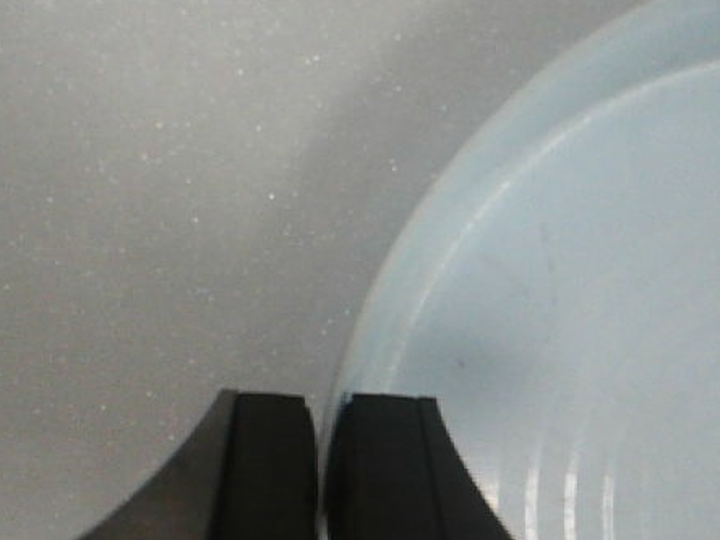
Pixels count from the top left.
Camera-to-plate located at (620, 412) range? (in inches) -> about 5.5 inches
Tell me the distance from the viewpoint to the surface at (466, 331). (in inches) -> about 5.3 inches
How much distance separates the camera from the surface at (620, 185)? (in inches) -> about 5.4 inches
